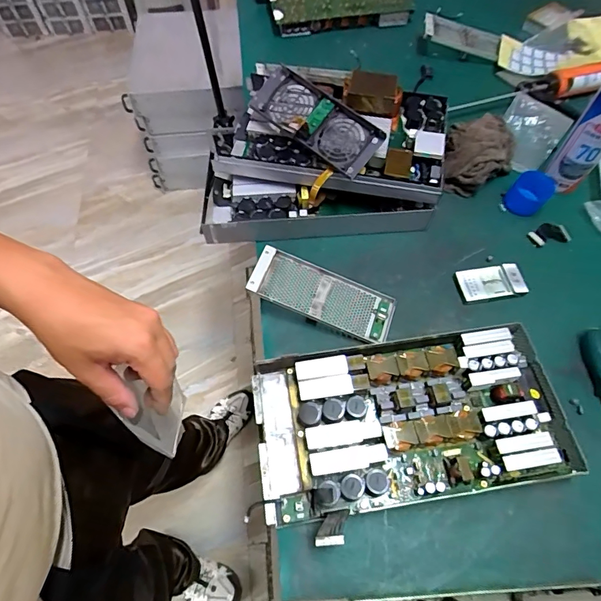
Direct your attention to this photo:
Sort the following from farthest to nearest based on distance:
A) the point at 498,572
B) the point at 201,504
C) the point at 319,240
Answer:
the point at 201,504
the point at 319,240
the point at 498,572

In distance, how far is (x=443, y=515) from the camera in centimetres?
52.0

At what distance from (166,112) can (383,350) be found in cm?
129.9

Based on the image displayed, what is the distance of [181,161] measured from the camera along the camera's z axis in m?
1.61

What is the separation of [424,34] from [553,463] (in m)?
0.90

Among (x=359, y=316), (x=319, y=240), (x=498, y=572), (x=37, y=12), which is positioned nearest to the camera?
(x=498, y=572)

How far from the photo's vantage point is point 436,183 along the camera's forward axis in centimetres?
68.2

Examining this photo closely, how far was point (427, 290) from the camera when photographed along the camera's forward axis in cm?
68.6

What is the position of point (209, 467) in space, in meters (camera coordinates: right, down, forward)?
(-0.243, 0.444, 1.117)

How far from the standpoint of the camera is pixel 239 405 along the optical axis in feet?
4.19

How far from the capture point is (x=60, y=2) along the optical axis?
215.1 centimetres

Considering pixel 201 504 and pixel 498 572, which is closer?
pixel 498 572

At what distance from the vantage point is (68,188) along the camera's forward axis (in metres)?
1.83

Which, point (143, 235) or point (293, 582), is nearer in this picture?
point (293, 582)

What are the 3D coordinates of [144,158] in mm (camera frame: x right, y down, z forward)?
(-658, -599, 1774)

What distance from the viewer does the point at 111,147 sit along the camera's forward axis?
1864 millimetres

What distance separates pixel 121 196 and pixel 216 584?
4.788 feet

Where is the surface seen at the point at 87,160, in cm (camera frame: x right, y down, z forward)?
(-94.8, -62.2, 187.1)

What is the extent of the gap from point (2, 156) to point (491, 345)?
229.4 cm

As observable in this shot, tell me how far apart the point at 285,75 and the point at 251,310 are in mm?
905

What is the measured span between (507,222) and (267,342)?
0.48 meters

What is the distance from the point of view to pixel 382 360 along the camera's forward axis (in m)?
0.58

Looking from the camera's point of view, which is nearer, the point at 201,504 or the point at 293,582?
the point at 293,582
